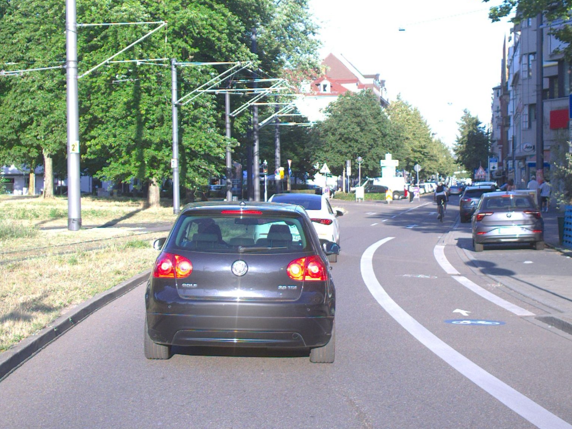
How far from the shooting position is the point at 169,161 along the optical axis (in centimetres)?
6368

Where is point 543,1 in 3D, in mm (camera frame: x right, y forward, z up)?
(5763, 29072, 4735)

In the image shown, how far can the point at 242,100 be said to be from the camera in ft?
237

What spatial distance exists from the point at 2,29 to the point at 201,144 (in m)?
17.9

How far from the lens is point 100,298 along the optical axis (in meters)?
17.5

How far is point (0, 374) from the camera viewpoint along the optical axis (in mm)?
10188

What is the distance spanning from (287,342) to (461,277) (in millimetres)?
14504

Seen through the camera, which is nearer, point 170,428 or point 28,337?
point 170,428

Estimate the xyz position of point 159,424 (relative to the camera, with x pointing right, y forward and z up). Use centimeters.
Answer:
(-86, 882, -143)

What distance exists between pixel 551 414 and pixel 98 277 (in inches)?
502

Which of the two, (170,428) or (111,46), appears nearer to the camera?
(170,428)

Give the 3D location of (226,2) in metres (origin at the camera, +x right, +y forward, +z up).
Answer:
(-2.82, 60.81, 9.95)

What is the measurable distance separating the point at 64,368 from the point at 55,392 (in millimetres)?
1371

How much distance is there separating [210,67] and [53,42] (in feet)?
25.1

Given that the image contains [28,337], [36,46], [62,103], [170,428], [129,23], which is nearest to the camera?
[170,428]

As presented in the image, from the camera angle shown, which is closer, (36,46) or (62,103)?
(62,103)

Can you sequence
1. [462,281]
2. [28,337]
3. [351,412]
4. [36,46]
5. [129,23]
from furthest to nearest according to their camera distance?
[36,46], [129,23], [462,281], [28,337], [351,412]

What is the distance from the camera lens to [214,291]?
1090cm

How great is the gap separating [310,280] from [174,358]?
1357 millimetres

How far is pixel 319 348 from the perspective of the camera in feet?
35.3

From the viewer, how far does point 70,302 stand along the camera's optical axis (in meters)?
16.1

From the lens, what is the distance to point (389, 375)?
11.4 m

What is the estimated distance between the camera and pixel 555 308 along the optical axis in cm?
1846
